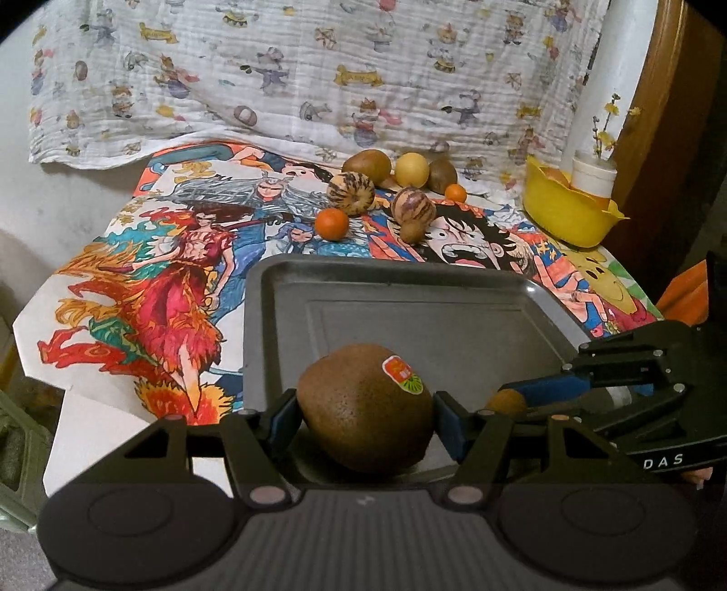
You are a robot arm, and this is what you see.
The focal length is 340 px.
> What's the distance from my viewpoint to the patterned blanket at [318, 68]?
37.5cm
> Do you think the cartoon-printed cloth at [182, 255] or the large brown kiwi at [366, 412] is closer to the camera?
The large brown kiwi
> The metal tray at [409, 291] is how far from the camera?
28.7cm
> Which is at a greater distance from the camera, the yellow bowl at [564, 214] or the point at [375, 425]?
The yellow bowl at [564, 214]
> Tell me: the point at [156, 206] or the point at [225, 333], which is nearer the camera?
The point at [225, 333]
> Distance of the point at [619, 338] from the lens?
18.1cm
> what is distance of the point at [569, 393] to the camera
17.5cm
